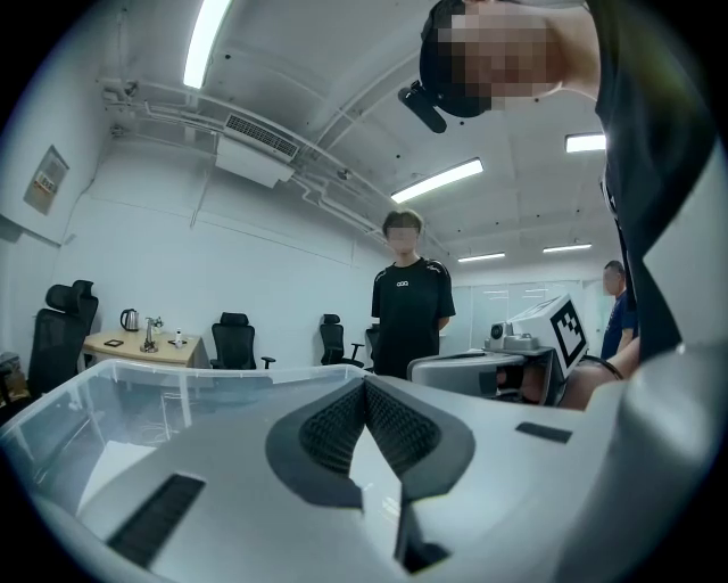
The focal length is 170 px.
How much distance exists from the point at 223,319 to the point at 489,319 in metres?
5.967

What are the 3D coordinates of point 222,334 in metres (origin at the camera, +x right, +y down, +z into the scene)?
(-1.624, 0.494, 1.610)

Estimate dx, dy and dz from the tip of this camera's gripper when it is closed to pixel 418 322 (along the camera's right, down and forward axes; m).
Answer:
(0.270, 0.111, 0.747)

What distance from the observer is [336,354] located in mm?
2528

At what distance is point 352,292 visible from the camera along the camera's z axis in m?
3.308

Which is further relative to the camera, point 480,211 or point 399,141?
point 480,211

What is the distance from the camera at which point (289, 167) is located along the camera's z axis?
1.765m

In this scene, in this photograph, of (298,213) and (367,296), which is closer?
(298,213)

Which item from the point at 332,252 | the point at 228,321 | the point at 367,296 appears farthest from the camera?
the point at 367,296

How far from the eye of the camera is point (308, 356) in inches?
100.33

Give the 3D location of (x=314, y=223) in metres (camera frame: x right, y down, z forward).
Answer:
(-0.867, -1.180, 2.824)

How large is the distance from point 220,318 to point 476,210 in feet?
16.895

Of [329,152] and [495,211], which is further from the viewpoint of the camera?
[495,211]

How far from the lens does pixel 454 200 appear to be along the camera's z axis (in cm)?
319.4

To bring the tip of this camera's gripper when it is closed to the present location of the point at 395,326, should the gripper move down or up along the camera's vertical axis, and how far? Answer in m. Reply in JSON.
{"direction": "down", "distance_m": 0.135}

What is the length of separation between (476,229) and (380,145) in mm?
3523

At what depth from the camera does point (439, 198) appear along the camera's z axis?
3201 mm

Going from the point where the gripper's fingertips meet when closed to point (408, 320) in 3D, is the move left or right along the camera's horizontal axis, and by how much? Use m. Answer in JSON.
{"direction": "right", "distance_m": 0.226}

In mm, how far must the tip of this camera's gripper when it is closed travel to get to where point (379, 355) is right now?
898

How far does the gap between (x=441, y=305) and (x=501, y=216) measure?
428.6 centimetres

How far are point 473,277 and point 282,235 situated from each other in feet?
17.727

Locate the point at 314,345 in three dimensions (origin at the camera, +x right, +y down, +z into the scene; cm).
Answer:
(-80.0, 87.9, 264.1)

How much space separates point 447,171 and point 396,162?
120.1 cm

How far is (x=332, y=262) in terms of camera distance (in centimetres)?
305.2

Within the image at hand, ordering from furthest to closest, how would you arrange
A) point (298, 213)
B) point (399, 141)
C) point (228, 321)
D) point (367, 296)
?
point (367, 296), point (298, 213), point (399, 141), point (228, 321)

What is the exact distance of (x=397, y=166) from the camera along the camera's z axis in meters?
2.503

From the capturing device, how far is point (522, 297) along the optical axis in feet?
12.549
